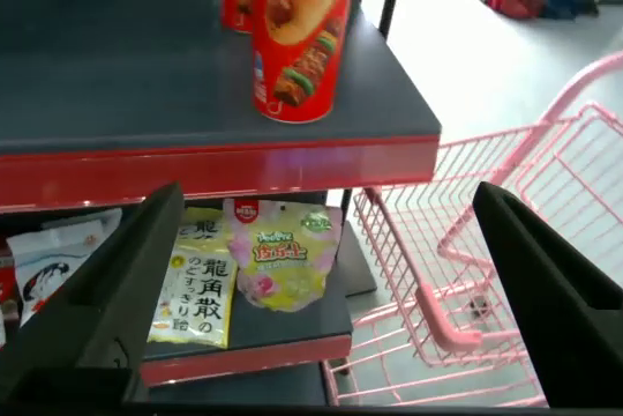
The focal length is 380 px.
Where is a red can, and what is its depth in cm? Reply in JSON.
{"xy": [297, 24], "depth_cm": 23.9}
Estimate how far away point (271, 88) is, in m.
0.274
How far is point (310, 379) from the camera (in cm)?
94.5
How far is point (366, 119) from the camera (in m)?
0.304
